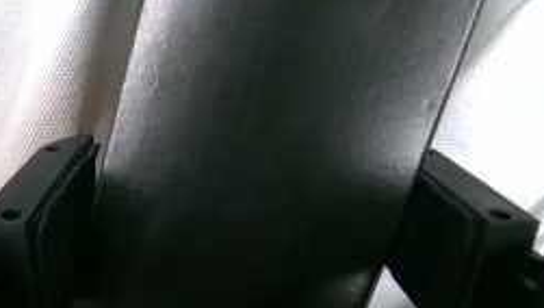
(1) Find the distance between the surface at column 408, row 79 and the camera.
Solution: 0.070 m
(2) Could you estimate how far the surface at column 293, row 40 is from the camera?
Solution: 0.067 m
(3) Distance of the surface at column 53, row 250 from the lens?
Solution: 0.068 m
(4) Depth of the surface at column 170, row 124 from the viewer?
Solution: 0.068 m
(5) Determine whether the surface at column 477, row 37 or the surface at column 152, row 228 is closer to the camera.
Solution: the surface at column 152, row 228
(6) How far off is the surface at column 228, row 181 from whoever took this picture?
Solution: 0.070 m
(7) How far does the surface at column 228, row 181 sit from the surface at column 170, row 124?
Solution: 0.012 m
